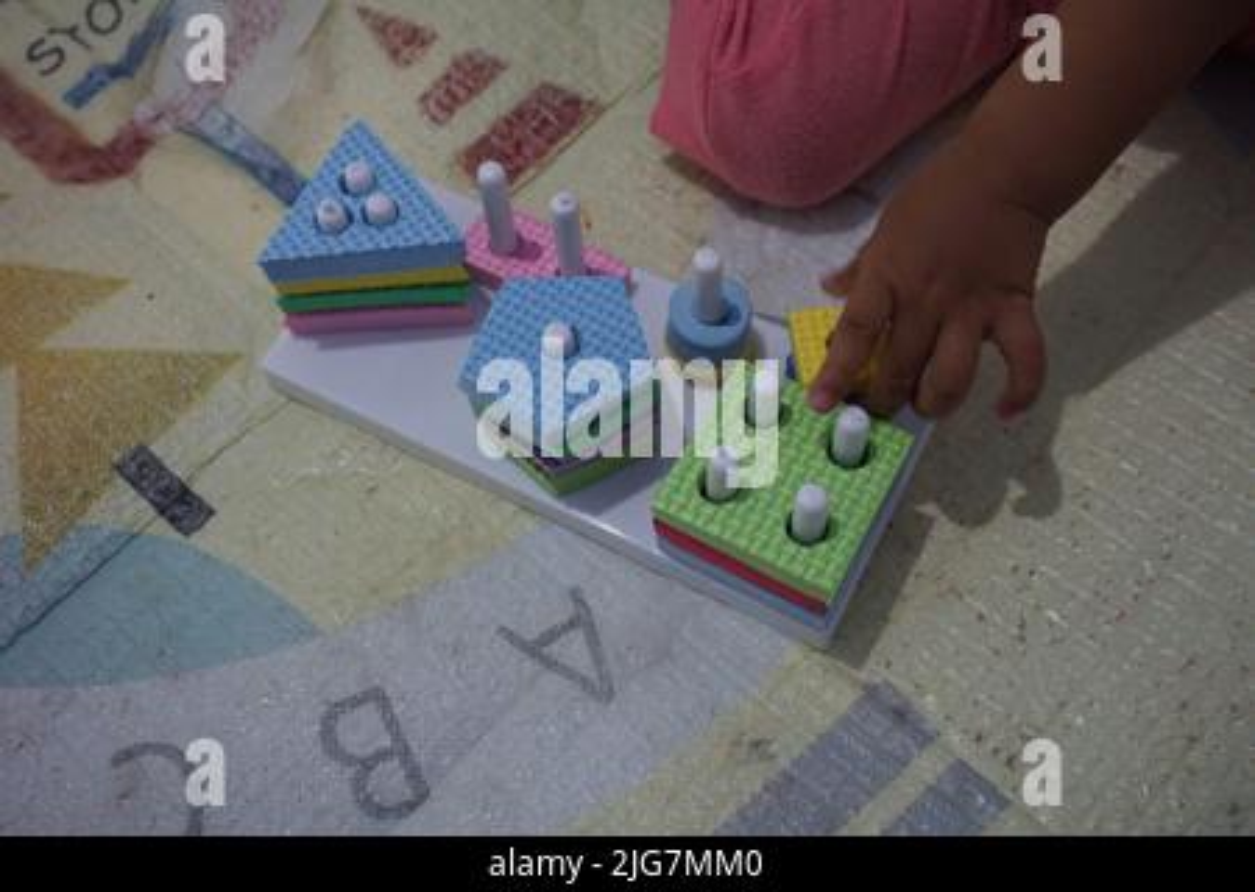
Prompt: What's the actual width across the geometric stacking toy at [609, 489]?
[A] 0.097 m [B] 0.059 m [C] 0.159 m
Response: A

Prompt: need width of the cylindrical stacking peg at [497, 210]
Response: 0.011 m.

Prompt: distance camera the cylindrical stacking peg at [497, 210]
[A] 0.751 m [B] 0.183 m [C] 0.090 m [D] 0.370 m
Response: A

